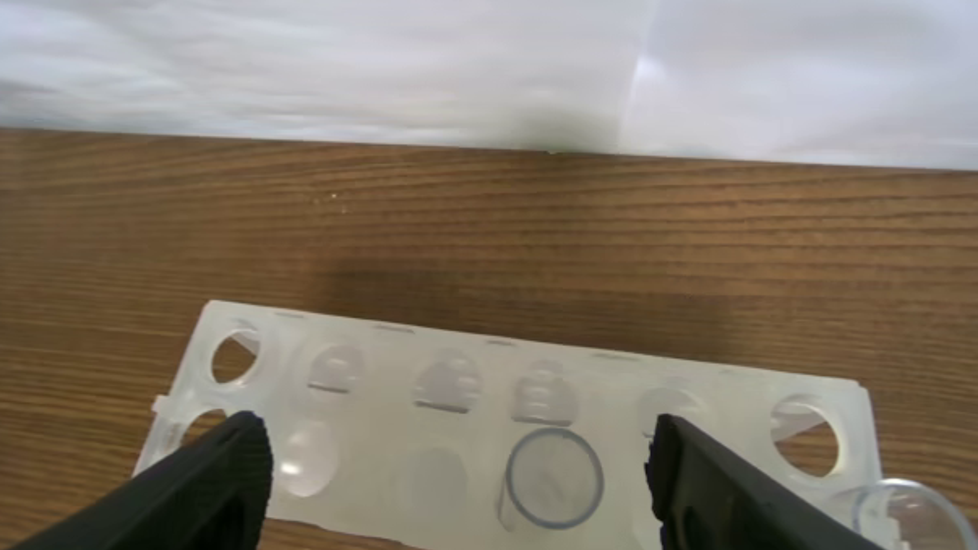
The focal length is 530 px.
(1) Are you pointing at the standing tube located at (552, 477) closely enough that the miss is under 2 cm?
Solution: no
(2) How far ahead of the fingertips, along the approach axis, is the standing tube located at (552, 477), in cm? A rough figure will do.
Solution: roughly 2 cm
